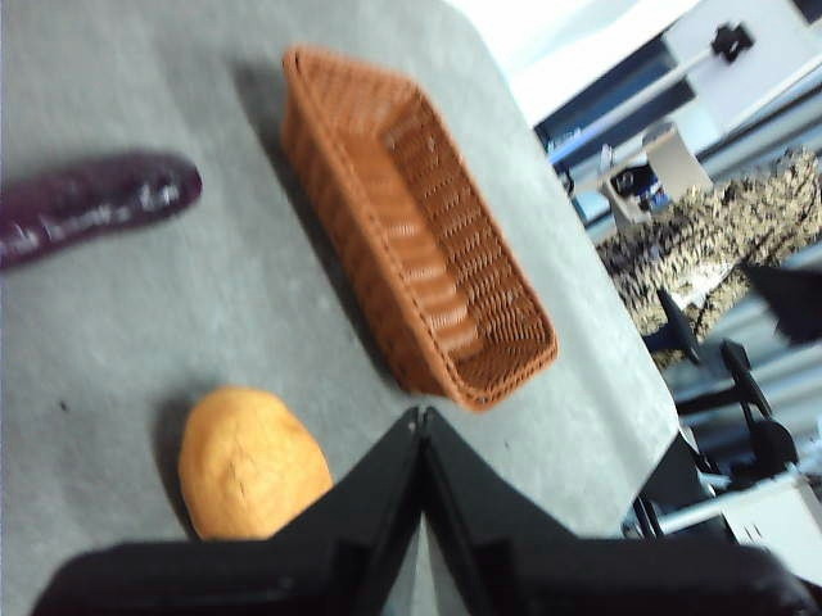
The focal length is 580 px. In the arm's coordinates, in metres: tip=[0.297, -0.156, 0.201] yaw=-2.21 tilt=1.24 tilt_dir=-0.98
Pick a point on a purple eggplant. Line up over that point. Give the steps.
Purple eggplant: at (61, 208)
Where the gripper would land: (92, 606)
Gap right in the image ≈ -0.084 m
Gap up in the image ≈ 0.141 m
Image right, in the arm's axes = (cos(yaw), sin(yaw)) = (cos(-2.21), sin(-2.21)) = (-0.597, -0.803)
Image up, in the arm's axes = (-sin(yaw), cos(yaw)) = (0.803, -0.597)
Move = gap right × image right + gap up × image up = -0.084 × (-0.597, -0.803) + 0.141 × (0.803, -0.597) = (0.163, -0.017) m
New position = tip + move = (0.297, -0.156) + (0.163, -0.017) = (0.460, -0.173) m
Distance to move = √(0.163² + (-0.017)²) = 0.164 m
Already lined up (within 0.02 m)? 0.164 ≥ 0.02, so no
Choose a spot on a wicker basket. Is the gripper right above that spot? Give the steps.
Wicker basket: at (460, 326)
Where the gripper would land: (92, 606)
Gap right in the image ≈ 0.207 m
Gap up in the image ≈ 0.258 m
Image right, in the arm's axes = (cos(yaw), sin(yaw)) = (cos(-2.21), sin(-2.21)) = (-0.597, -0.803)
Image up, in the arm's axes = (-sin(yaw), cos(yaw)) = (0.803, -0.597)
Move = gap right × image right + gap up × image up = 0.207 × (-0.597, -0.803) + 0.258 × (0.803, -0.597) = (0.084, -0.320) m
New position = tip + move = (0.297, -0.156) + (0.084, -0.320) = (0.381, -0.476) m
Distance to move = √(0.084² + (-0.320)²) = 0.331 m
Lined up (within 0.02 m)? 0.331 ≥ 0.02, so no
